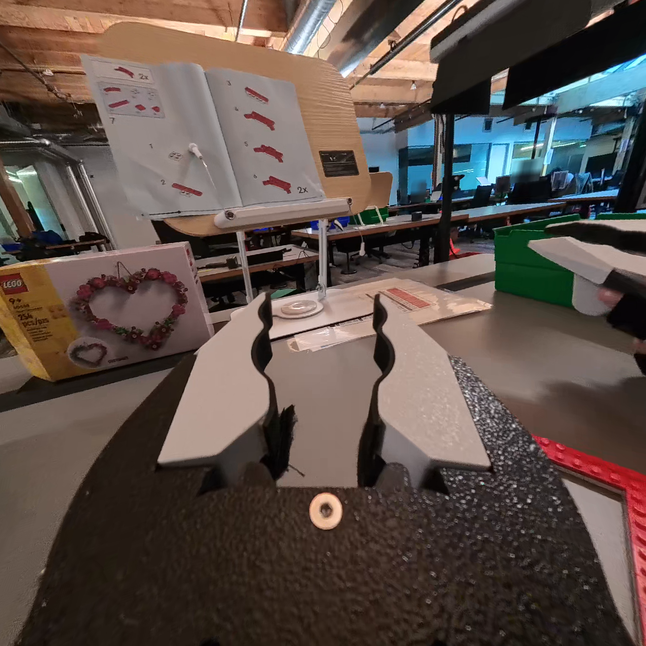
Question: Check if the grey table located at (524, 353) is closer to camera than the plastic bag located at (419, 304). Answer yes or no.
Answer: yes

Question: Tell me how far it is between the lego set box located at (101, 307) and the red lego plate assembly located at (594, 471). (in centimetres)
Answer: about 46.5 cm

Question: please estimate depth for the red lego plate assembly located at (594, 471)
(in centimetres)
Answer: about 15.8 cm

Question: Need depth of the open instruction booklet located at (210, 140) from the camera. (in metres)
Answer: about 0.336 m

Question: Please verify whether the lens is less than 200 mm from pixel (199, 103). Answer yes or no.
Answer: no

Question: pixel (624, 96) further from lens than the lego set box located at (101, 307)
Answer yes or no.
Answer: yes

